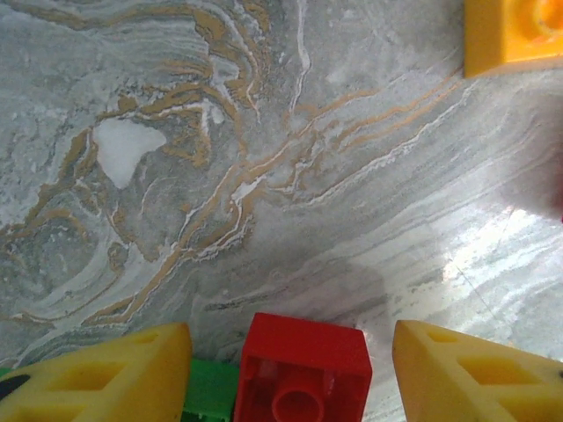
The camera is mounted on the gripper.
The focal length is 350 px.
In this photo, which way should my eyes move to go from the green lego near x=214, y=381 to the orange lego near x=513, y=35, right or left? right
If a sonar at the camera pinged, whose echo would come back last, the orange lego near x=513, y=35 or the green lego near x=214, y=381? the green lego
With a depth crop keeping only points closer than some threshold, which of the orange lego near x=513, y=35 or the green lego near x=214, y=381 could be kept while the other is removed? the orange lego
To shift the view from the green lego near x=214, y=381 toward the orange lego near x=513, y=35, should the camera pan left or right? right
